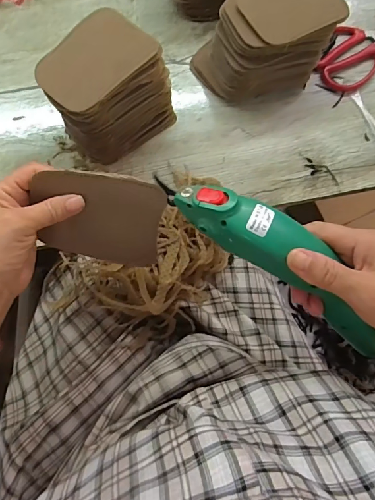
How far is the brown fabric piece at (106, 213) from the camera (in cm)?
32.4
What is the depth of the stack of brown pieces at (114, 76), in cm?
43.6
